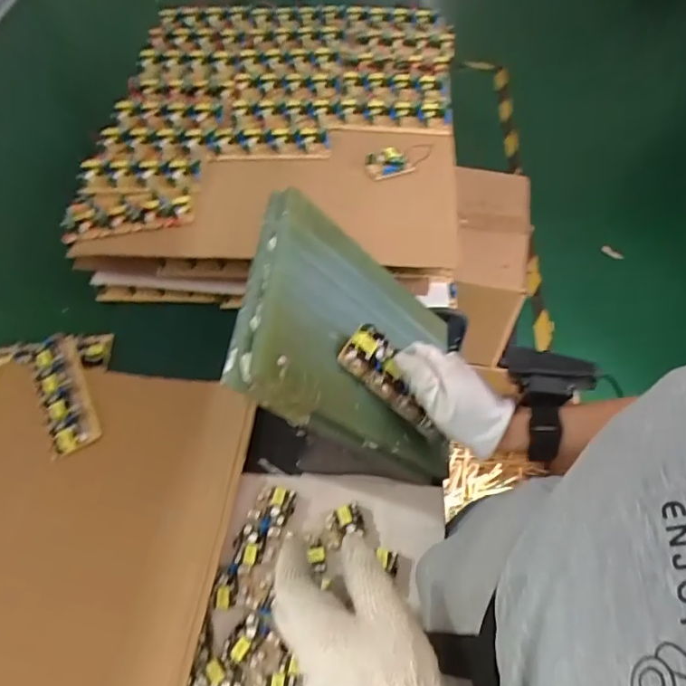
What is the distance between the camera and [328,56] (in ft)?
2.367

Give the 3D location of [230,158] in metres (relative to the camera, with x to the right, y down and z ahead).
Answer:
(-0.136, -0.222, 0.615)

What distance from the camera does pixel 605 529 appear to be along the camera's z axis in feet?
0.704

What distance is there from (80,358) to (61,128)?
276mm

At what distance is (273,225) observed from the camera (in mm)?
410

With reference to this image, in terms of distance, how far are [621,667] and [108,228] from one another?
0.568m

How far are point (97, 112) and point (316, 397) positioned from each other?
674 millimetres

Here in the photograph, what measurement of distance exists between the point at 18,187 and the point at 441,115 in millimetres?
544

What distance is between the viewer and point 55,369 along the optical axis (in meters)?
0.529

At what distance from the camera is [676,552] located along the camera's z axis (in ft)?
0.637

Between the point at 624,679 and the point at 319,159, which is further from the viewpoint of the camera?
the point at 319,159

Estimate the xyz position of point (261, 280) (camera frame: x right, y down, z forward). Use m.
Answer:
(-0.062, -0.048, 0.385)

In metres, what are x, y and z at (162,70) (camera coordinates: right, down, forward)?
(-0.242, -0.366, 0.685)

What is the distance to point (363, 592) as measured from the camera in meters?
0.305

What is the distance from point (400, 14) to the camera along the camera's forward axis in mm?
754

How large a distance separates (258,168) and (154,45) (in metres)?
0.313

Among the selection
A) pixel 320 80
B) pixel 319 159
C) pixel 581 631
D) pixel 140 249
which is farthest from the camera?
pixel 320 80

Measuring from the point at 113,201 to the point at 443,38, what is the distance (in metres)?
0.515

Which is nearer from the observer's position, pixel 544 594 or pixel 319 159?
pixel 544 594

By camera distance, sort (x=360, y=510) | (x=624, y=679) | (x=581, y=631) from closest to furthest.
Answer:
(x=624, y=679) < (x=581, y=631) < (x=360, y=510)

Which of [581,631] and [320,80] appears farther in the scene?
[320,80]

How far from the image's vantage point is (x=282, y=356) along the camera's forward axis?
0.353m

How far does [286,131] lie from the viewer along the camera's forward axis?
0.623 metres
